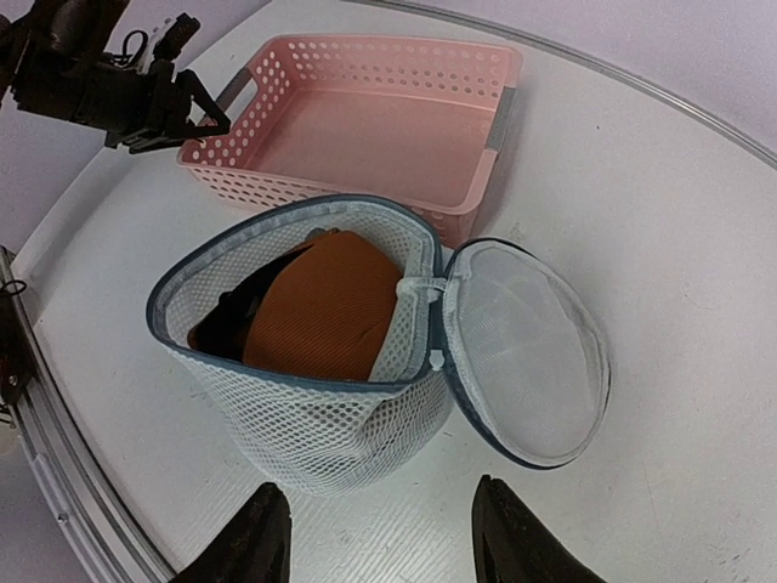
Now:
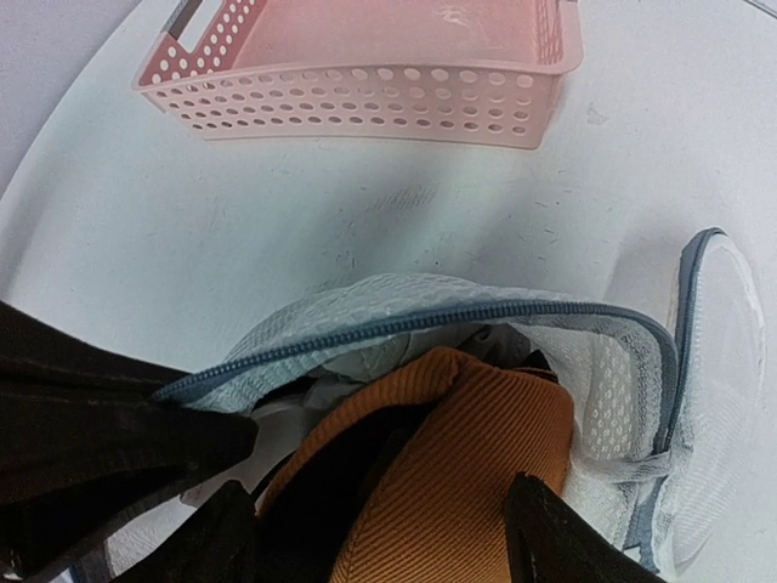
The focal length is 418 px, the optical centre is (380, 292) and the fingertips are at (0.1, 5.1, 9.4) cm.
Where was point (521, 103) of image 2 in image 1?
[439, 228]
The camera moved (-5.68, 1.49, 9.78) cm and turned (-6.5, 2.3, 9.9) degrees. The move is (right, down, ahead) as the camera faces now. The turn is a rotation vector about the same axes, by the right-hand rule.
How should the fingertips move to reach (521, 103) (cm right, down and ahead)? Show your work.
In image 1: (439, 228)
Lens distortion: too large to triangulate
Depth ≈ 20.3 cm
Right of the camera ≈ 7.7 cm
Down from the camera ≈ -10.3 cm
From the fingertips = (right, down, depth) - fingertips = (7.7, -10.3, 20.3) - (0.1, 5.1, 9.4) = (7.6, -15.4, 10.9) cm
Would the fingertips close on that exact spot? no
